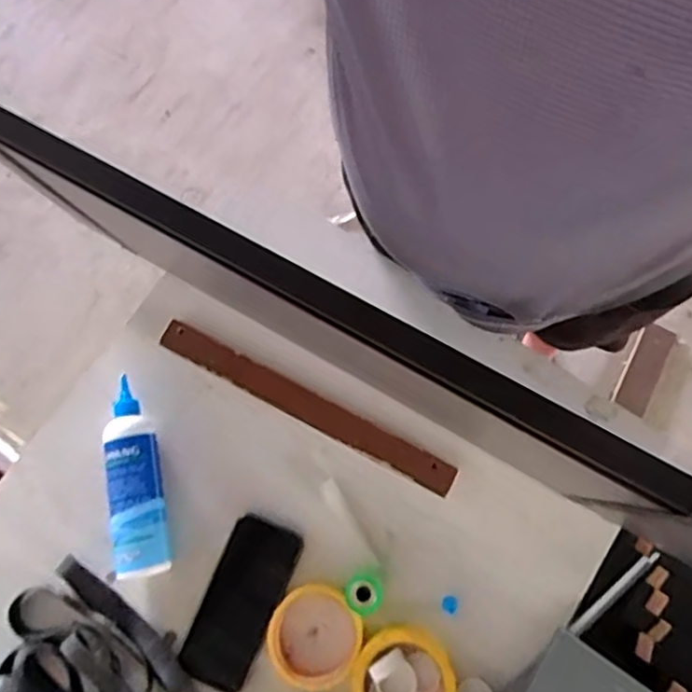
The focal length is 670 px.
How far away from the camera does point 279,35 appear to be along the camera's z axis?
172.0 centimetres

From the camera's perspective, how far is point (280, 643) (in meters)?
0.704

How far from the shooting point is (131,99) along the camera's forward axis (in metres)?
1.696

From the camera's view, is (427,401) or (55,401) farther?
(55,401)

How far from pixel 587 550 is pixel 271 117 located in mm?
1310

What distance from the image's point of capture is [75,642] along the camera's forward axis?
0.716 m

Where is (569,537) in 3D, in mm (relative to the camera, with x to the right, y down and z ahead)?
(236, 198, 716)

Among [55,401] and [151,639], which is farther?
[55,401]

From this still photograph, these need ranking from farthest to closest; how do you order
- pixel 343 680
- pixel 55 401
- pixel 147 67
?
pixel 147 67
pixel 55 401
pixel 343 680

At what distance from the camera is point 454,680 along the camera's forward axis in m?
0.683

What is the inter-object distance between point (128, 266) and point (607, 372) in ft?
3.703

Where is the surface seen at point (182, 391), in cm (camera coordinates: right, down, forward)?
(-18.2, 4.7, 77.6)

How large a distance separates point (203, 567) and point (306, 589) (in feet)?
0.357

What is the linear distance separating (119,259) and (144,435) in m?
0.982

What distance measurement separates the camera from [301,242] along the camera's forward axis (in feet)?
5.010

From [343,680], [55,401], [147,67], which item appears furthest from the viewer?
[147,67]

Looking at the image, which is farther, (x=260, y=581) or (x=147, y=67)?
(x=147, y=67)

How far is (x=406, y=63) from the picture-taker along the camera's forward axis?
29.3cm

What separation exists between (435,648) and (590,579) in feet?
0.567

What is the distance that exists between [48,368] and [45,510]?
0.840 m

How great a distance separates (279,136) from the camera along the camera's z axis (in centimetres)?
163.7

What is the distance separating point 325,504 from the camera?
736 mm

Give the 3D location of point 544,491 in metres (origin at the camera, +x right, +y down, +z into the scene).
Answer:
(0.214, 0.153, 0.725)
